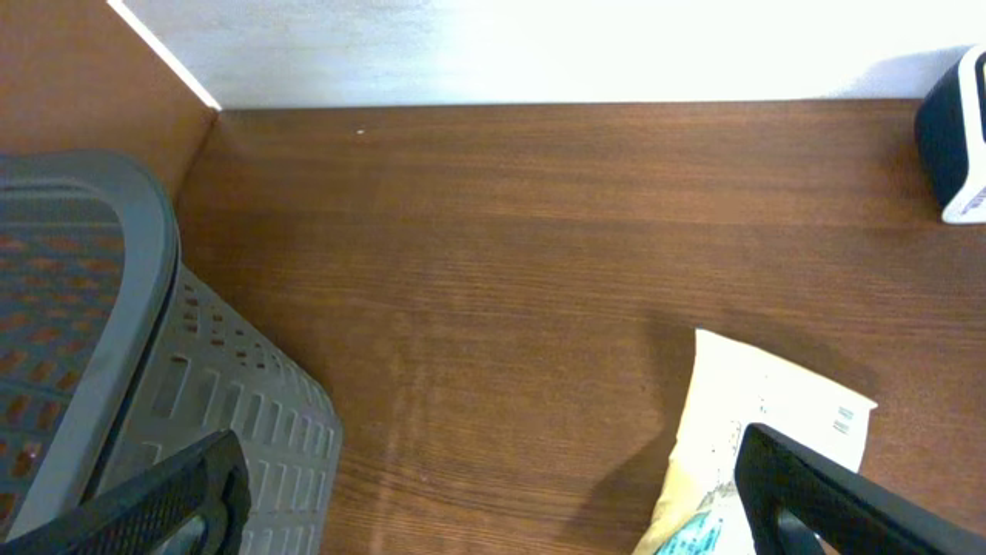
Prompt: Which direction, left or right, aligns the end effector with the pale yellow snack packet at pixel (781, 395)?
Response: right

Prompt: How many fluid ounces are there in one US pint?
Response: There are 16 US fluid ounces in one US pint.

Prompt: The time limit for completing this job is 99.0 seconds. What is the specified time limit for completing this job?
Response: 99.0 seconds

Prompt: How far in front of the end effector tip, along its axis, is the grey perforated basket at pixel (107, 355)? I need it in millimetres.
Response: 72

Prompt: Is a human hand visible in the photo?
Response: No, there is no human hand visible in the photo.

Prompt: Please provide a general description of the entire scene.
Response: A brown wood-grain surface is viewed from above, with a grey plastic container with slotted sides on the left and a pale packet on the lower right. Dark gripper fingers extend in from the lower corners, and part of a dark and white object is visible at the upper right edge.

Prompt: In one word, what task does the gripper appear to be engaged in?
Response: Grasping

